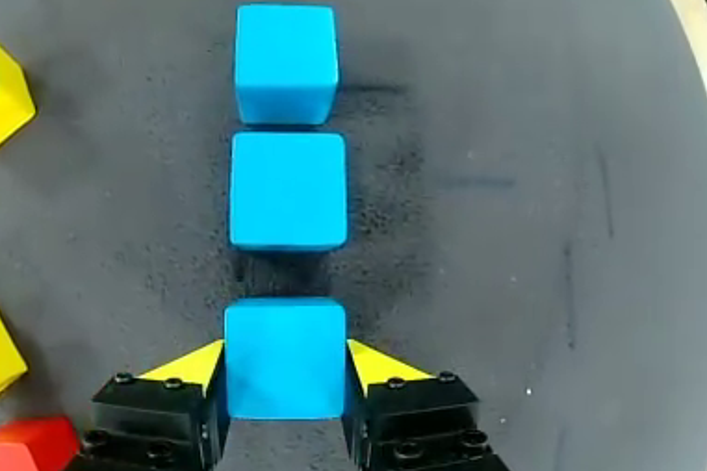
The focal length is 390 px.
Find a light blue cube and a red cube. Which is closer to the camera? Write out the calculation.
Light blue cube: pixel (284, 45), depth: about 10.7 cm
Red cube: pixel (21, 457), depth: about 7.8 cm
Depths: 7.8 < 10.7
Answer: red cube
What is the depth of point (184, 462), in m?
0.057
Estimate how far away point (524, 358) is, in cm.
11.8
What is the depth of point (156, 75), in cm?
13.3
